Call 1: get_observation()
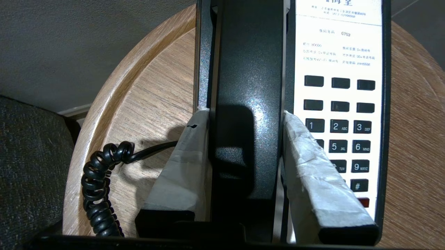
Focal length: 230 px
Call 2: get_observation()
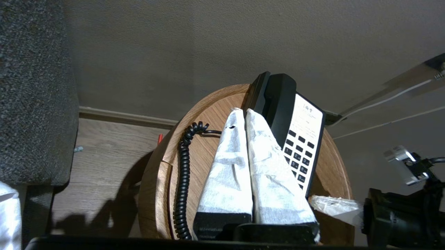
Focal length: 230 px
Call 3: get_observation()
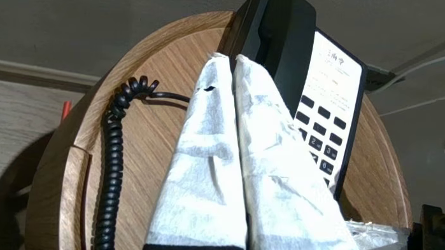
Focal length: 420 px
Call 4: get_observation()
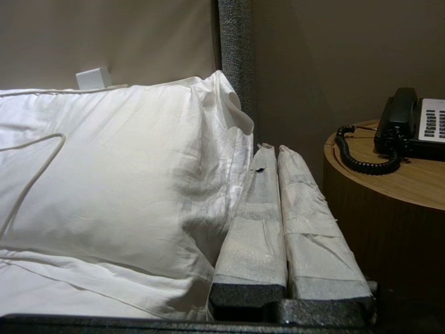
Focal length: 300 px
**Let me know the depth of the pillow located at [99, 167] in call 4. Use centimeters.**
Approx. 39.1 cm.

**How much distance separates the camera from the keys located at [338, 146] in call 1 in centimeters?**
Approx. 17.0 cm.

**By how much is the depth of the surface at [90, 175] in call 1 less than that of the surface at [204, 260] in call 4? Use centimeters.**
20.3 cm.

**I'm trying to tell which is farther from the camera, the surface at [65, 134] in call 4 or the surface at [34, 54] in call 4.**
The surface at [34, 54] in call 4.

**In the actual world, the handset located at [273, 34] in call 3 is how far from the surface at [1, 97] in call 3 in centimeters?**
Approx. 70.2 cm.

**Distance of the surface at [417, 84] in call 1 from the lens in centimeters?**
Approx. 25.4 cm.

